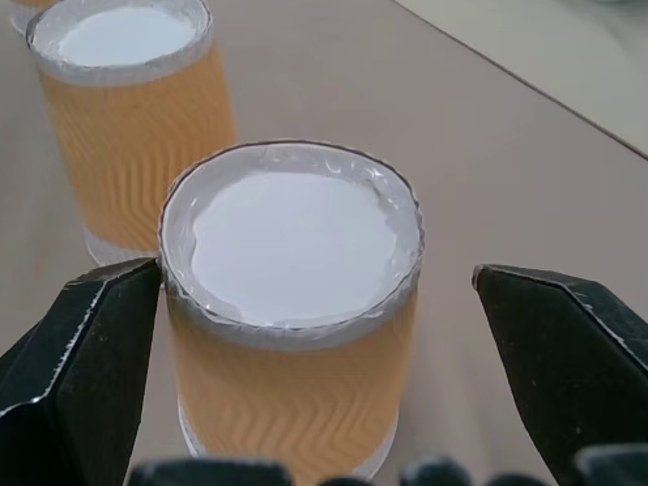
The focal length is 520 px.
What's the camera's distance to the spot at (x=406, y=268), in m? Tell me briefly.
Looking through the camera, the spot at (x=406, y=268) is about 0.10 m away.
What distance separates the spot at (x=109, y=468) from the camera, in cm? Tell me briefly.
The estimated depth of the spot at (x=109, y=468) from the camera is 7 cm.
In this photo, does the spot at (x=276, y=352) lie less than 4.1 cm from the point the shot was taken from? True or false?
false
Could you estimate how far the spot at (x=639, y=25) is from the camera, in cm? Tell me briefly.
In camera coordinates, the spot at (x=639, y=25) has a depth of 37 cm.
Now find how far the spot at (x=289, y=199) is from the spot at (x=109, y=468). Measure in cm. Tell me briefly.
Between the spot at (x=109, y=468) and the spot at (x=289, y=199), the distance is 6 cm.
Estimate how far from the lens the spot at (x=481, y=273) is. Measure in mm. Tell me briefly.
In camera coordinates, the spot at (x=481, y=273) has a depth of 108 mm.
